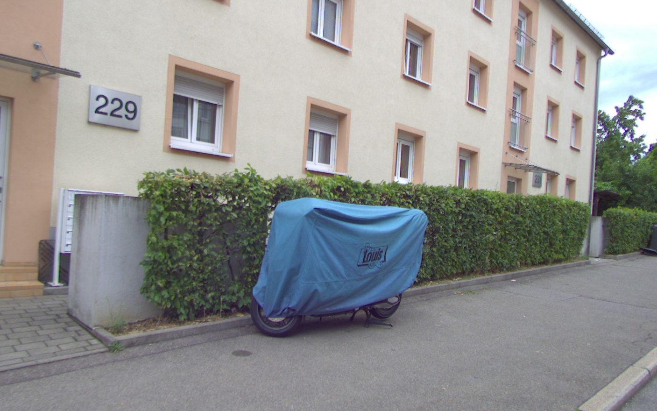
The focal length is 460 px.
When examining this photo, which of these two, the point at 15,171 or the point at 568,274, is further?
the point at 568,274

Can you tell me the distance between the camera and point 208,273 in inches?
183

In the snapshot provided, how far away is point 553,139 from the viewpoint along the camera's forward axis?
61.2ft

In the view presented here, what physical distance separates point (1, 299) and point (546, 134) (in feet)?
59.1

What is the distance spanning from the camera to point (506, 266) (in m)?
9.89

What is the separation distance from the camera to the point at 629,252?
1586 centimetres

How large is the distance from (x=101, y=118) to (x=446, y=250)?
5917mm

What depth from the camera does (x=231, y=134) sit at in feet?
26.2

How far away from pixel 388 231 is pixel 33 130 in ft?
15.4

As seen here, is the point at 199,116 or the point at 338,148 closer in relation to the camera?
the point at 199,116

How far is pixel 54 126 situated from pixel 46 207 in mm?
1062

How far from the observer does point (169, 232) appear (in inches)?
183

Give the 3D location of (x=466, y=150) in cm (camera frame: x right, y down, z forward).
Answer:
(408, -157, 1446)

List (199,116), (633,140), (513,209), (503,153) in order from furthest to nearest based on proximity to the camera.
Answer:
(633,140) > (503,153) > (513,209) > (199,116)

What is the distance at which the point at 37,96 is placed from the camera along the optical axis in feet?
18.8

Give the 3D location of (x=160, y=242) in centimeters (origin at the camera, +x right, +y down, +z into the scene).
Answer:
(-160, 34, 426)

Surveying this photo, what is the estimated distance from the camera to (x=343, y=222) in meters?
4.63

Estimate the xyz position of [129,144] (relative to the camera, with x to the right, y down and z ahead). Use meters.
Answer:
(-2.98, -0.88, 6.67)

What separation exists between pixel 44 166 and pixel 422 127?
9.03 meters

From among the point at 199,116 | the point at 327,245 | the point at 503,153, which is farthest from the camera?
the point at 503,153

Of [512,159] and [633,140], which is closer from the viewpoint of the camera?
[512,159]

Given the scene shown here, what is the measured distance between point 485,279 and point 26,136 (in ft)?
25.4

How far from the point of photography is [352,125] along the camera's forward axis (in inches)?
405
